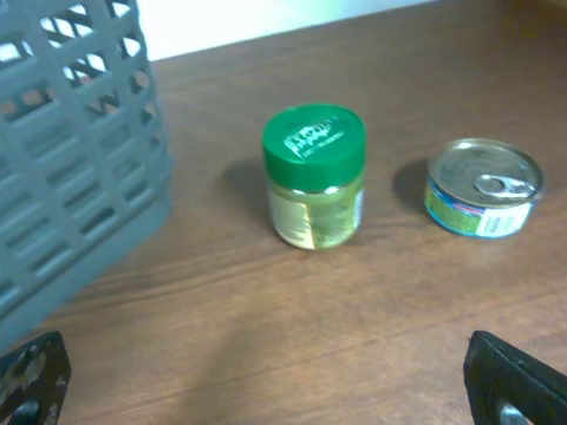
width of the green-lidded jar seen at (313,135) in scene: 6.0 centimetres.
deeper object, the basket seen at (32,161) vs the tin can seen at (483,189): The tin can.
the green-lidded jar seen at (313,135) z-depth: 24.2 centimetres.
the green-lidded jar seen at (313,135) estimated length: 10.0 centimetres.
